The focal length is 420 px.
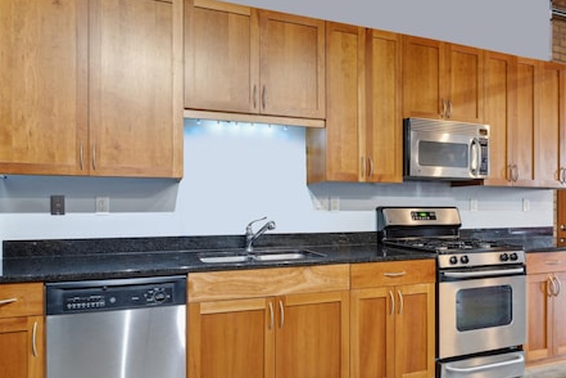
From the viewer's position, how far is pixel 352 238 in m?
3.19

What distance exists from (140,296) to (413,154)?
2.03 m

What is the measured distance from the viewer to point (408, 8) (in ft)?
11.6

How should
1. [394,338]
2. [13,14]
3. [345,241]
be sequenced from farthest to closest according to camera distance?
[345,241]
[394,338]
[13,14]

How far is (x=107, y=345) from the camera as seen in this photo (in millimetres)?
1952

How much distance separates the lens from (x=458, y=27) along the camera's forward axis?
3725 millimetres

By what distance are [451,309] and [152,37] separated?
2.44 metres

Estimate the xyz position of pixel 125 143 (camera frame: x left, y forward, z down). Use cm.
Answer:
(86, 231, -25)

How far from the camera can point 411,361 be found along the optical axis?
259 centimetres

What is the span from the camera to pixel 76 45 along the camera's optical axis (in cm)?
224

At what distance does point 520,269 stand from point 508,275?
4.6 inches

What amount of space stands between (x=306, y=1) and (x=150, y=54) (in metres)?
1.37

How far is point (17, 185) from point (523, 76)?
373cm

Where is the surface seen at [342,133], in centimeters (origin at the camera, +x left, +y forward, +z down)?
(-39, 285, -37)

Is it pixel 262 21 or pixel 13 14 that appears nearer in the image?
pixel 13 14

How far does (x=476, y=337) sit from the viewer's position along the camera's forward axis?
2.75 meters

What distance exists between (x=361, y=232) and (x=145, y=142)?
173 centimetres

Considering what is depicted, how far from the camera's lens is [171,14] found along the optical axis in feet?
7.94

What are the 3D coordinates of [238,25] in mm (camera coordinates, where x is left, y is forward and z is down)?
(270, 2588, -974)

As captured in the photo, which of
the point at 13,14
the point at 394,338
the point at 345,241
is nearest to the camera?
the point at 13,14

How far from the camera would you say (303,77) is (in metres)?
2.74

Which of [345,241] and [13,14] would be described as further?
[345,241]

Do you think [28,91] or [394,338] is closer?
[28,91]
